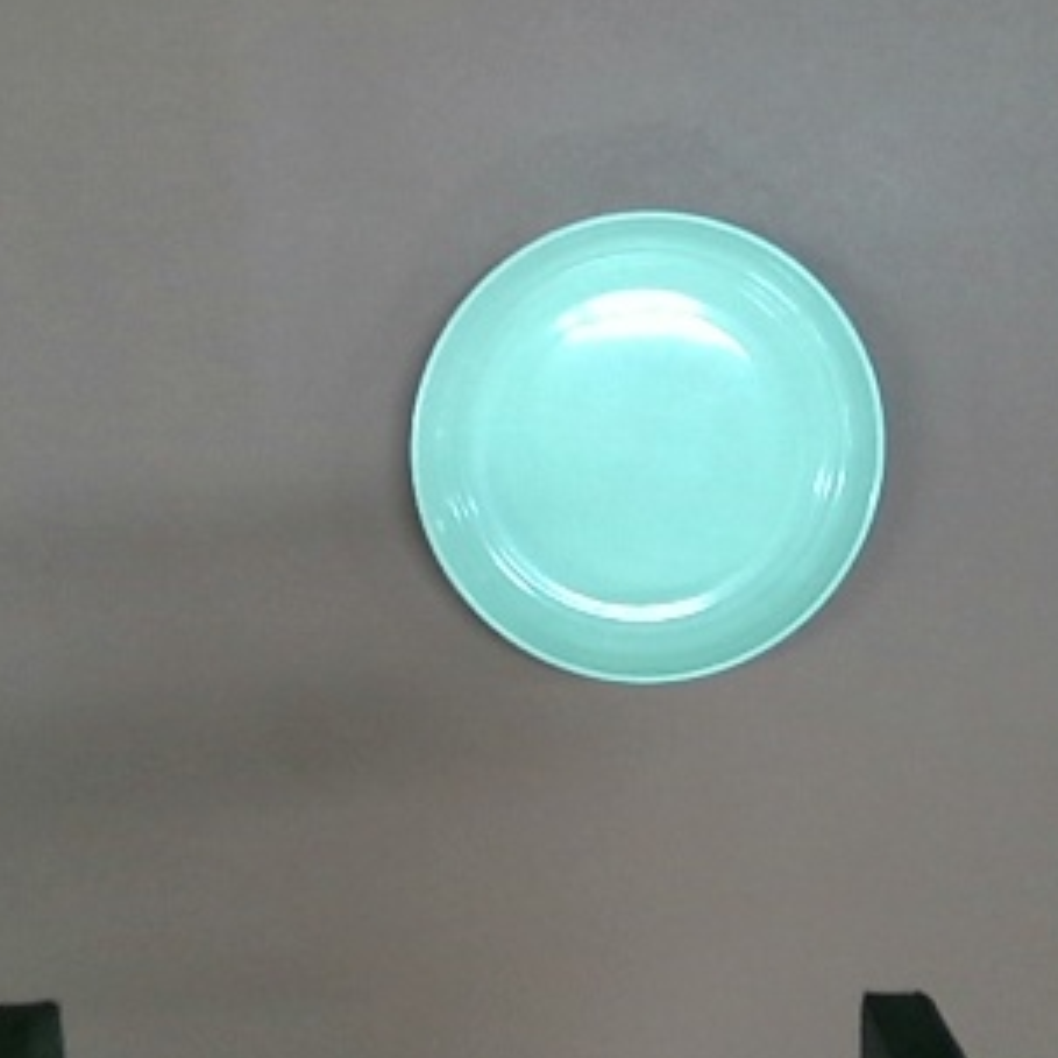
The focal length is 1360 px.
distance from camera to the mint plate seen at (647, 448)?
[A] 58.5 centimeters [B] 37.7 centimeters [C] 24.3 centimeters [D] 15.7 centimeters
[A] 58.5 centimeters
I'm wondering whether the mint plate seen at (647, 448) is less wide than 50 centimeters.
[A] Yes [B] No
[A] Yes
